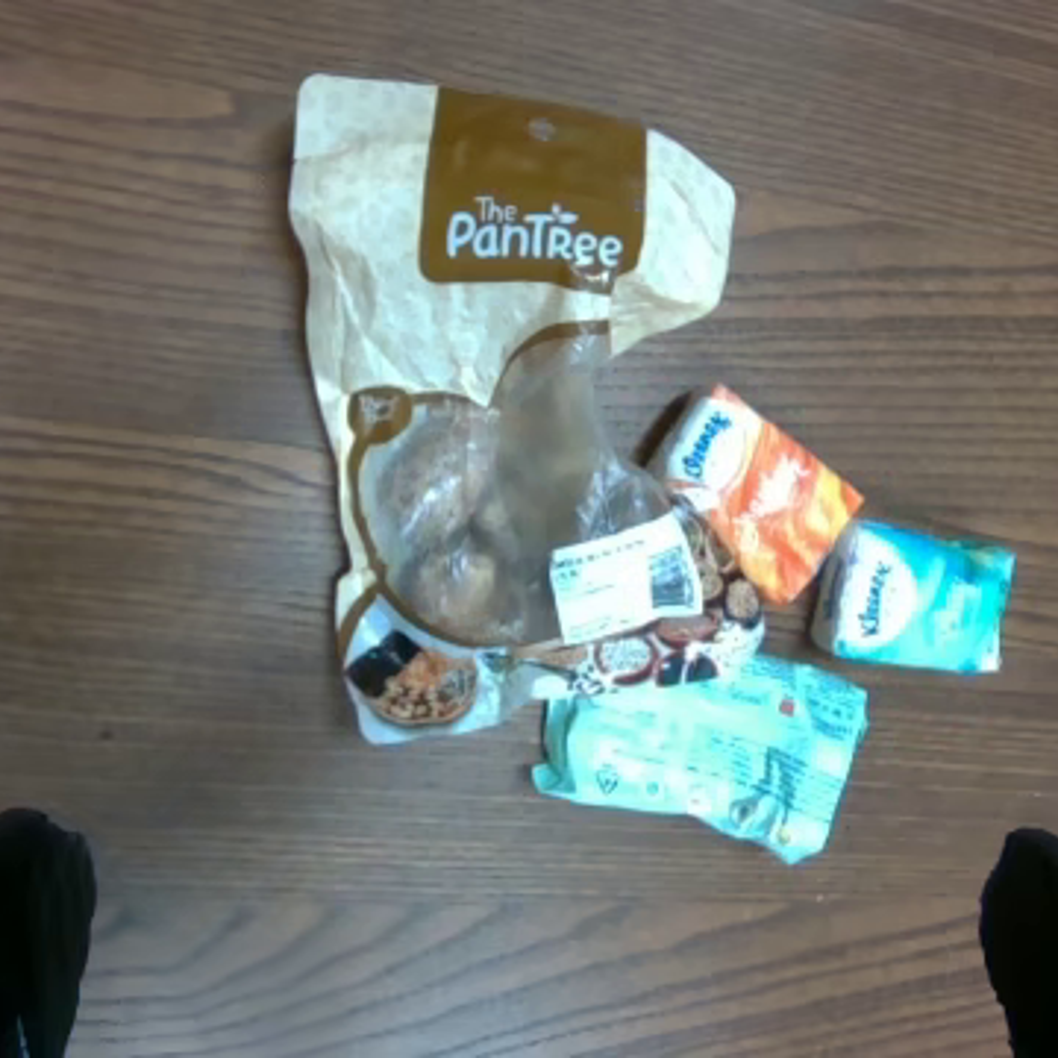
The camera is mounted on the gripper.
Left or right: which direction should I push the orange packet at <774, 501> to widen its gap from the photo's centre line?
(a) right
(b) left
a
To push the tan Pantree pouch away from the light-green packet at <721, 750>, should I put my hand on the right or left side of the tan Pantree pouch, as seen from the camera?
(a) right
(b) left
a
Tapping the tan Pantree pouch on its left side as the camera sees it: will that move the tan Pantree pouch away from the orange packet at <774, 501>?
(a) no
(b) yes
a
